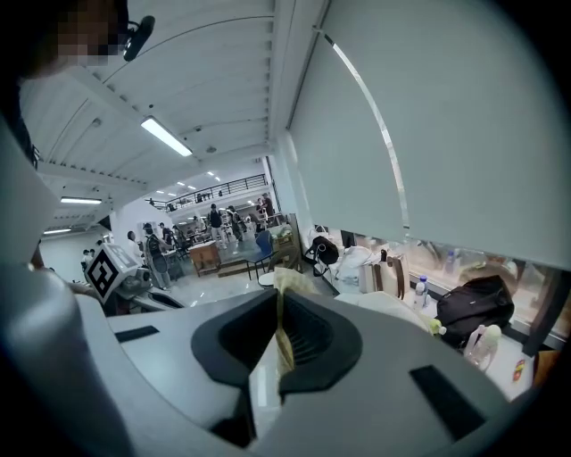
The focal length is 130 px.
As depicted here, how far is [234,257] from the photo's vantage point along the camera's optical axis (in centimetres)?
331.6

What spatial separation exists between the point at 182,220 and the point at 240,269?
111.74 inches

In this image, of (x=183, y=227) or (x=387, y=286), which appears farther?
(x=183, y=227)

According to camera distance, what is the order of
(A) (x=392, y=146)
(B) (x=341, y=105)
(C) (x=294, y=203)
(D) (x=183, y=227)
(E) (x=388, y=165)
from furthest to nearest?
(D) (x=183, y=227) > (C) (x=294, y=203) > (B) (x=341, y=105) > (E) (x=388, y=165) > (A) (x=392, y=146)

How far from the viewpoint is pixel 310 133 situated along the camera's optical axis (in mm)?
1472

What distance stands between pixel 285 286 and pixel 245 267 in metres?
2.882

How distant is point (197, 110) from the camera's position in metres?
1.450

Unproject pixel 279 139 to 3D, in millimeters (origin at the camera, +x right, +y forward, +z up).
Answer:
(-71, 2235, 1549)

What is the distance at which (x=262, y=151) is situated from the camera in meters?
3.156

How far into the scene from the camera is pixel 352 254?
3.464 ft

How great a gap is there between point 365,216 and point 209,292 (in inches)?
103.33

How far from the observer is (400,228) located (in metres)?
0.666

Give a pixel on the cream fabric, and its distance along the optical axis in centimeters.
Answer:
[288, 282], 11.6 centimeters

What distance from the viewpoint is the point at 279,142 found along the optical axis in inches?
88.18

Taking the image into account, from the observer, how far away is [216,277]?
276.4cm

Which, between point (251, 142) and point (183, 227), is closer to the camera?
point (251, 142)

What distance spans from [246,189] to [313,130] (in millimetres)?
2978

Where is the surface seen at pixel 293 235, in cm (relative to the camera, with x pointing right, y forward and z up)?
(18.6, 242.6, -19.1)
